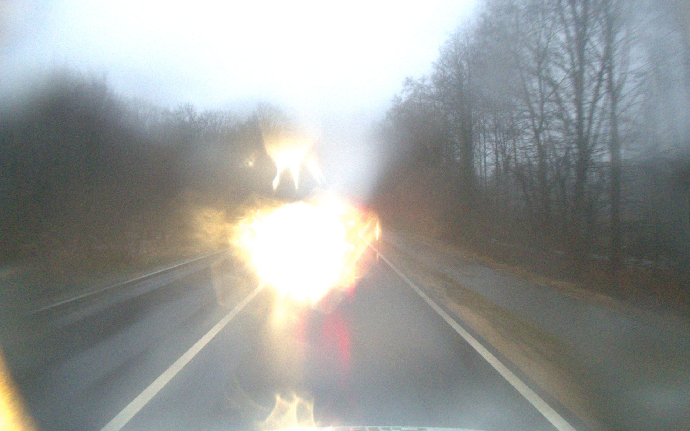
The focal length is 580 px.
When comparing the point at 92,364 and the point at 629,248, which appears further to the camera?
the point at 629,248

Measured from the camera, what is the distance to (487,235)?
39.4 m

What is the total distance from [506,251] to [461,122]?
30.4 feet

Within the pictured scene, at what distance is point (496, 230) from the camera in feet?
158

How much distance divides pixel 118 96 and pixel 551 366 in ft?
100

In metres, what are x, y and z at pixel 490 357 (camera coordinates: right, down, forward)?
(1.55, 1.55, 6.46)

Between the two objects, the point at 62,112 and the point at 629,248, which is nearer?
the point at 629,248

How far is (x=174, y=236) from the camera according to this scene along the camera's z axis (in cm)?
4207

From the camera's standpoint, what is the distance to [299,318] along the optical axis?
8.61 metres

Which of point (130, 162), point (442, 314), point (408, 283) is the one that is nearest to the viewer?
point (442, 314)

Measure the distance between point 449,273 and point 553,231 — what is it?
1127 cm

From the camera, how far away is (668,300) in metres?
16.2

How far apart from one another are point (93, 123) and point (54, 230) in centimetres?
819

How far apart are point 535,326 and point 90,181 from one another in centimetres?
2836

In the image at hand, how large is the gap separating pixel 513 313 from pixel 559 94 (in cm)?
1654

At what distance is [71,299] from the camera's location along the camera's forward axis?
10755mm

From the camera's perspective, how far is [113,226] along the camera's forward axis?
28138mm

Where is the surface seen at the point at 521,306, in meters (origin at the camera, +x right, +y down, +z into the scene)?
(2.98, 1.56, 10.08)

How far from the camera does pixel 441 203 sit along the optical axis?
54814 millimetres

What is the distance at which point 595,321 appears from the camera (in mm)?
9416

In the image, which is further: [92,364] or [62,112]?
[62,112]

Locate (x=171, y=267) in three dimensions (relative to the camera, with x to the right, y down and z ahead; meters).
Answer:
(-5.26, 1.56, 17.03)

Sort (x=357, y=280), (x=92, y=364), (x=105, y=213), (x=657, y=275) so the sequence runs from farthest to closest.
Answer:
(x=105, y=213) → (x=357, y=280) → (x=657, y=275) → (x=92, y=364)
